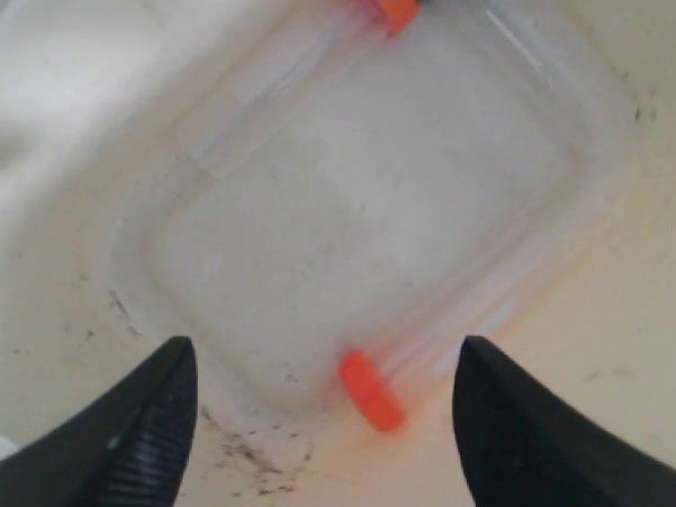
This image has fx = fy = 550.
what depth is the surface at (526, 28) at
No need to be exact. approx. 9 inches
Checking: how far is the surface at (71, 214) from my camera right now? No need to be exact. approx. 9 inches
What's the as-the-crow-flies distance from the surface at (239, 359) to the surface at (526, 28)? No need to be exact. approx. 7 inches
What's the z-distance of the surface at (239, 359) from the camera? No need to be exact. approx. 10 inches
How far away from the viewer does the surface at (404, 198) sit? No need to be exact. approx. 10 inches
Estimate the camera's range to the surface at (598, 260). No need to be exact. approx. 10 inches
